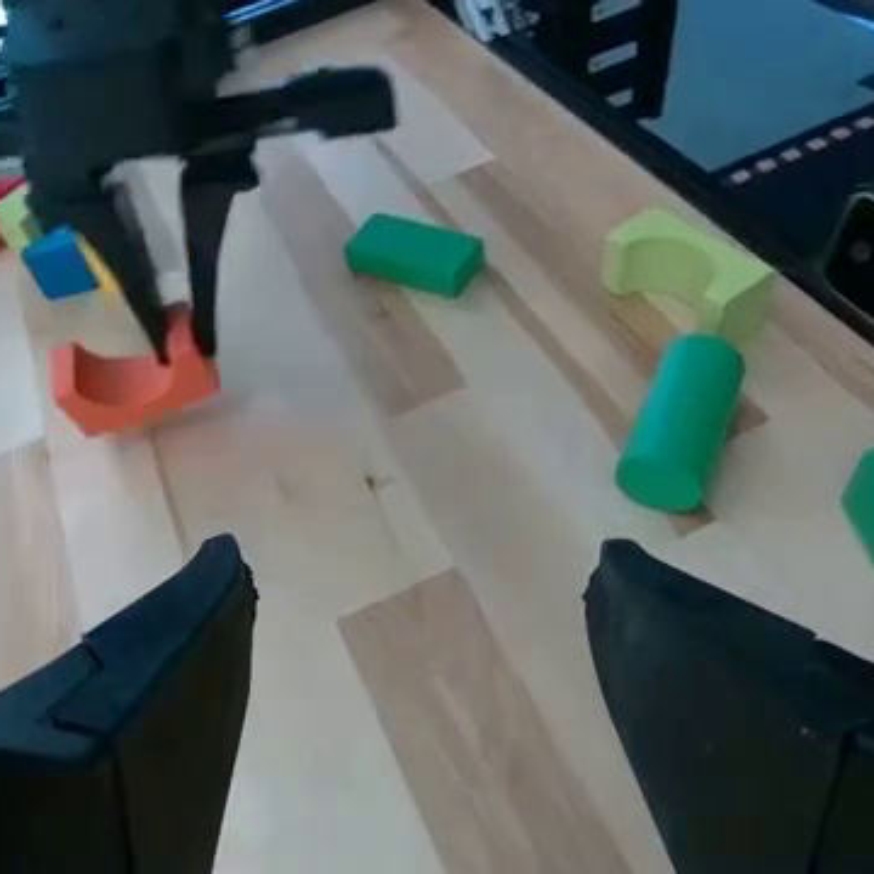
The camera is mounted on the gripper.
**Operator check: the green cylinder left or right of TCP?
[A] left
[B] right**
[B]

**How far forward of the tool tip is the green cylinder, along the tool axis?
[A] 15mm
[B] 68mm
[C] 143mm
[D] 32mm**
[C]

**how far ahead along the gripper direction is the small green block at column 411, row 253
[A] 183mm
[B] 273mm**
[B]

**aligned with the small green block at column 411, row 253 within 50mm?
[A] No
[B] Yes**
[B]

